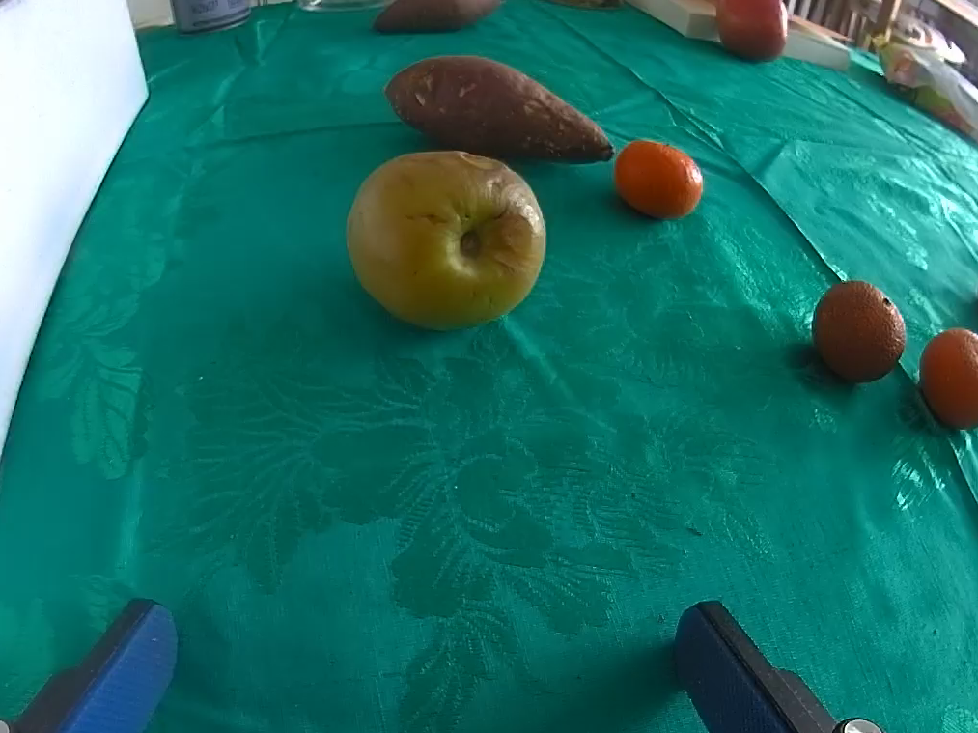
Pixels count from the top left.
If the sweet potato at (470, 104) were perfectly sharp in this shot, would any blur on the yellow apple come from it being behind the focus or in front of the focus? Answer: in front of the focus
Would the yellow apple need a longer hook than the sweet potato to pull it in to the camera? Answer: no
